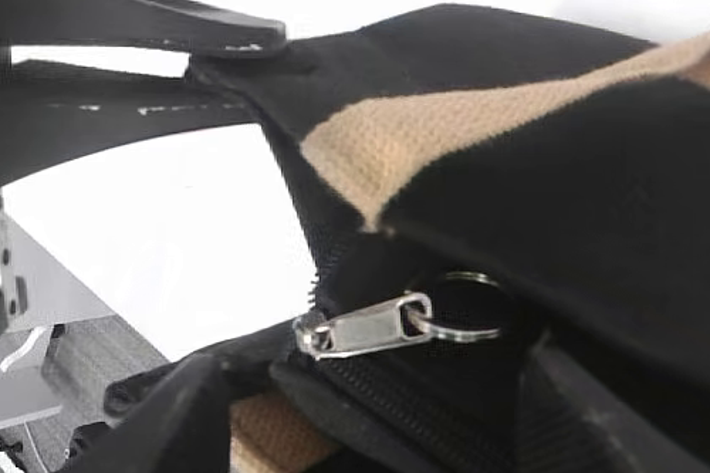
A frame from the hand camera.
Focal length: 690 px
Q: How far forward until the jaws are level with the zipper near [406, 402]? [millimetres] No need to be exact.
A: 12 millimetres
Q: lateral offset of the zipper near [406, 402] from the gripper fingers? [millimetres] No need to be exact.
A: Right by 7 millimetres
